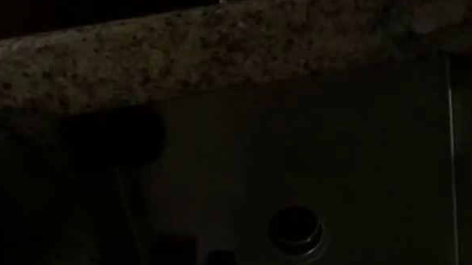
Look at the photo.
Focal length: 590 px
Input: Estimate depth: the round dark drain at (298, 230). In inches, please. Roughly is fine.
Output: 38
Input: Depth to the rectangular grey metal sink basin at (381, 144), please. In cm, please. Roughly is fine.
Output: 87
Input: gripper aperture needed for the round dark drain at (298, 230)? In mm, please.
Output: 84
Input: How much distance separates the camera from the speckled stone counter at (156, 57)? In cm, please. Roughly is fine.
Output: 68
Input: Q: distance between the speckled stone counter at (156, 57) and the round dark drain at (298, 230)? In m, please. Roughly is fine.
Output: 0.38
